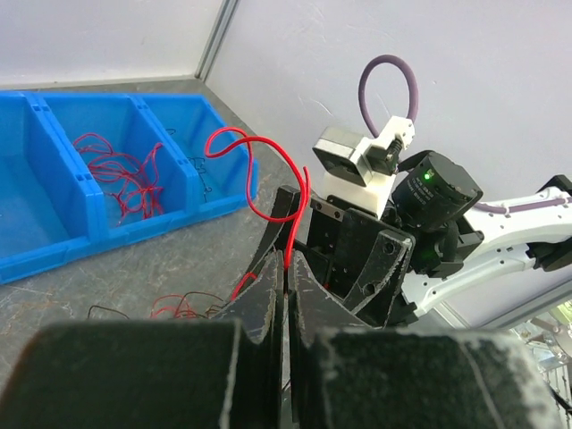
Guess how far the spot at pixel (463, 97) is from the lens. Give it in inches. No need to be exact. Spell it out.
twenty-eight inches
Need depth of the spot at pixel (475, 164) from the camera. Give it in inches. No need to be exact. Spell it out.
twenty-nine inches
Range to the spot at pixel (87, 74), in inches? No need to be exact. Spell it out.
thirty inches
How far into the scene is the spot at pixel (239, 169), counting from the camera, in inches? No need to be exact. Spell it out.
twenty-seven inches
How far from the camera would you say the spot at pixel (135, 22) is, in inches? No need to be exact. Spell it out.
twenty-nine inches
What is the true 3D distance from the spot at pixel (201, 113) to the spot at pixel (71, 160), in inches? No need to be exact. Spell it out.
twelve inches
